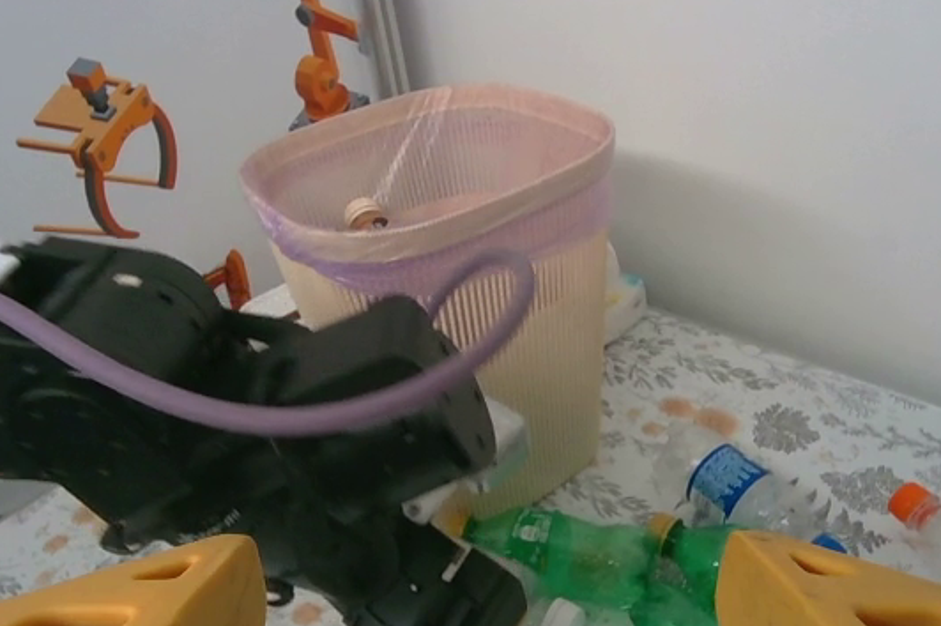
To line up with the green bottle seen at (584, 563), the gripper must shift right.
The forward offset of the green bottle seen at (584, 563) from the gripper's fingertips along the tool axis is 297mm.
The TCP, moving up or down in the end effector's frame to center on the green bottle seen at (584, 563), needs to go 305mm down.
